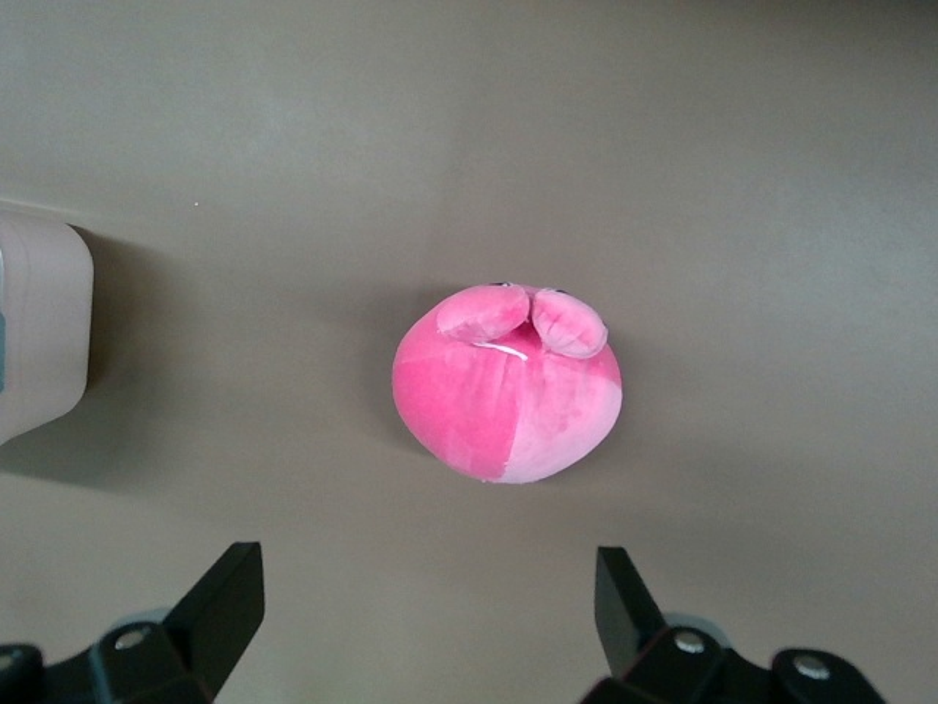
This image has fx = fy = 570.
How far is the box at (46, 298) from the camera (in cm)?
50.8
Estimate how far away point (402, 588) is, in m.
0.581
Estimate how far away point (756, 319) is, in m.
0.516
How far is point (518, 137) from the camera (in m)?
0.505
